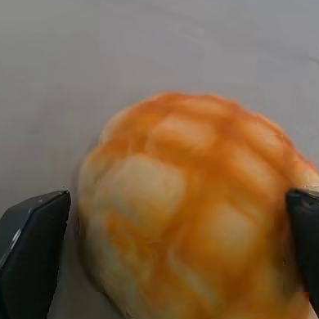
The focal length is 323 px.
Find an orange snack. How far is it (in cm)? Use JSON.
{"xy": [198, 216], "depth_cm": 7.4}
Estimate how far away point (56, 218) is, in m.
0.086
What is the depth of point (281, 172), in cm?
9.3
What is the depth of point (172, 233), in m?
0.073
